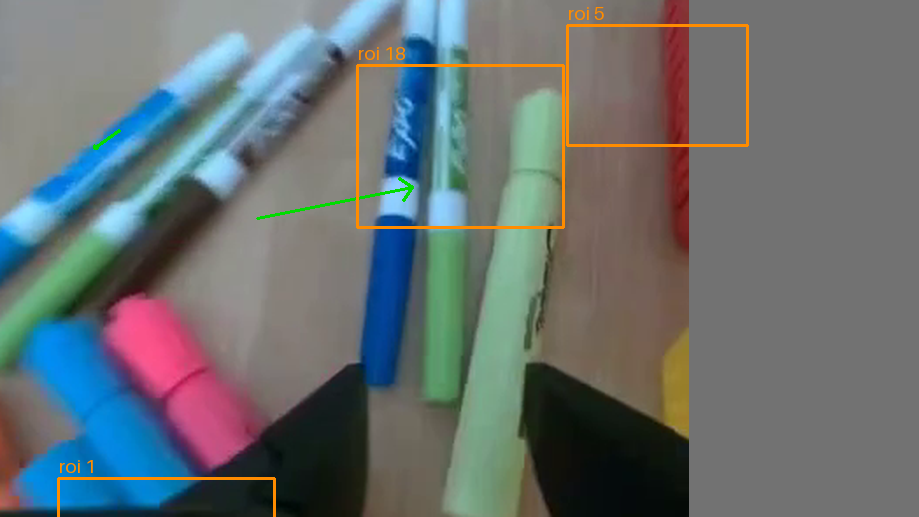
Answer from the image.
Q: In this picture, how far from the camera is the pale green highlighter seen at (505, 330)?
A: The estimated depth of the pale green highlighter seen at (505, 330) from the camera is 145 mm.
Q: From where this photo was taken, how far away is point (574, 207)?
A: The depth of point (574, 207) is 168 mm.
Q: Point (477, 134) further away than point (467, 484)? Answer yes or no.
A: yes
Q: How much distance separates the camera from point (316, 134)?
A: The depth of point (316, 134) is 182 mm.
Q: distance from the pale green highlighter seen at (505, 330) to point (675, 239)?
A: Going straight from the pale green highlighter seen at (505, 330) to point (675, 239) covers 64 mm.
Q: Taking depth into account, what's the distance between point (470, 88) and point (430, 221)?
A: As the crow flies, point (470, 88) to point (430, 221) is 51 mm.
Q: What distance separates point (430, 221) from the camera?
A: In this image, the depth of point (430, 221) is roughly 163 mm.
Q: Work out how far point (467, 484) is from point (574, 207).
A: The 3D distance between point (467, 484) and point (574, 207) comes to 88 mm.
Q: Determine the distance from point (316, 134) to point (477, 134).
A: From point (316, 134) to point (477, 134) it is 51 mm.
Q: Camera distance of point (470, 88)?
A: The depth of point (470, 88) is 183 mm.
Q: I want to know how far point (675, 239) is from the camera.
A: Point (675, 239) appears at a camera distance of 162 mm.
